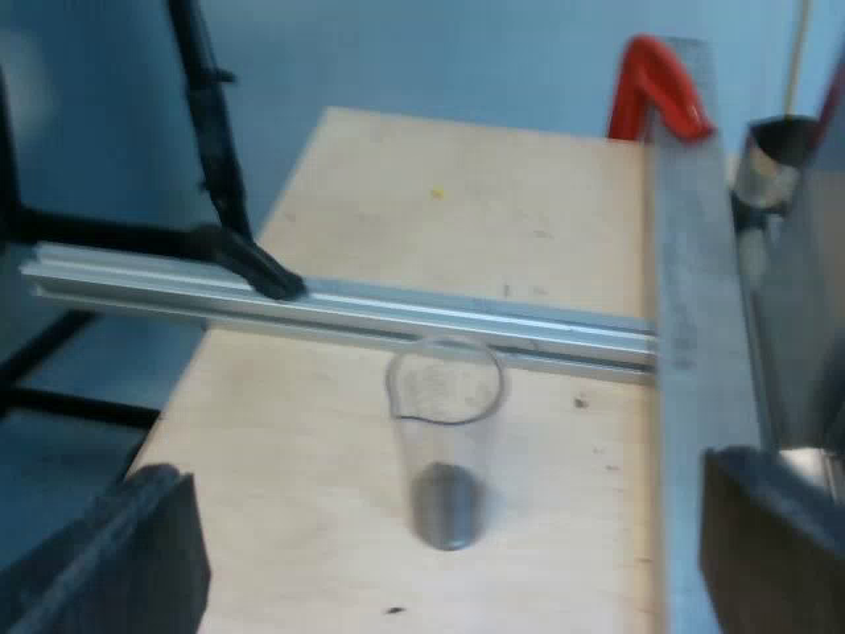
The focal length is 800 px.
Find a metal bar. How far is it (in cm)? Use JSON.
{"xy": [535, 337], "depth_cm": 48.1}
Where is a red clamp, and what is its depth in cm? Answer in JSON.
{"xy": [652, 75], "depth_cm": 62.7}
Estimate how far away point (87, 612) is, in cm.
8.4
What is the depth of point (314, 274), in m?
0.561
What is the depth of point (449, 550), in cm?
41.2
